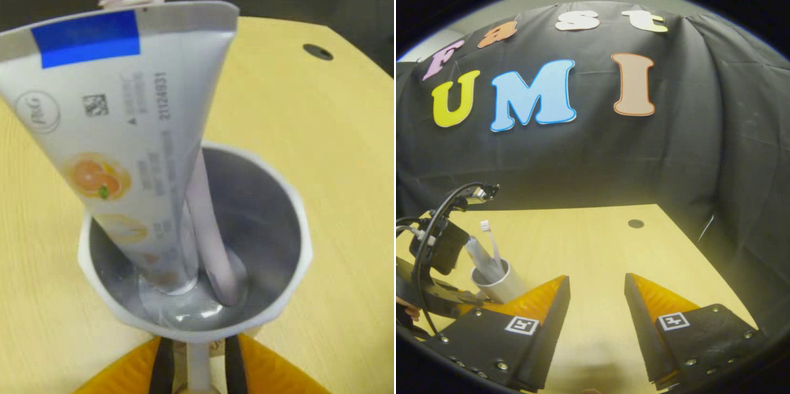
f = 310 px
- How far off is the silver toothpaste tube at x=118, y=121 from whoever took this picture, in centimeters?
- Measured from the camera, the silver toothpaste tube at x=118, y=121 is 5.5 centimeters away.
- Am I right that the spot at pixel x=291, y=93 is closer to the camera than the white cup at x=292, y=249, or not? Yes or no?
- no
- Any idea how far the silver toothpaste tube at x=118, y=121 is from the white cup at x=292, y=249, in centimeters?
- The direct distance between the silver toothpaste tube at x=118, y=121 and the white cup at x=292, y=249 works out to 8.1 centimeters.
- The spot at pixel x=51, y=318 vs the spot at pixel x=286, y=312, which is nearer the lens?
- From the camera's viewpoint, the closer of the spot at pixel x=51, y=318 and the spot at pixel x=286, y=312 is the spot at pixel x=51, y=318.
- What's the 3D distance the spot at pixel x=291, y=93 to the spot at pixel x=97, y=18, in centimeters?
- The distance of the spot at pixel x=291, y=93 from the spot at pixel x=97, y=18 is about 33.9 centimeters.
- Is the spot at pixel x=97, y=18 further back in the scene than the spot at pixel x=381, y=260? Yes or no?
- no
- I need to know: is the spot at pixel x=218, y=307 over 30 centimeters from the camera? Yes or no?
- no
